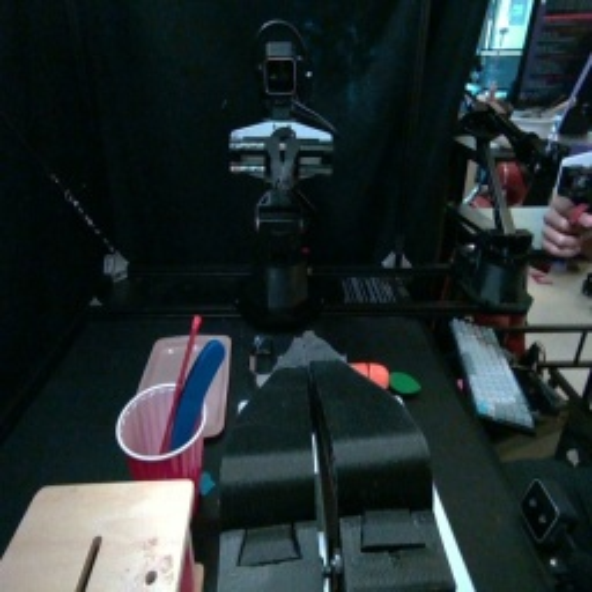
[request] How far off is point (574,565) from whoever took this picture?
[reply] Point (574,565) sits about 39.7 cm away.
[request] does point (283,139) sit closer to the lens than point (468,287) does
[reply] yep
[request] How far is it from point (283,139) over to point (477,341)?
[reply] Estimated: 51.9 cm.
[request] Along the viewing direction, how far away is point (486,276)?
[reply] Looks like 76.3 cm.
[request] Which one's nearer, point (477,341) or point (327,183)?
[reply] Should be point (477,341).
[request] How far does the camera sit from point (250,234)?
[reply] 101.7 cm or so.
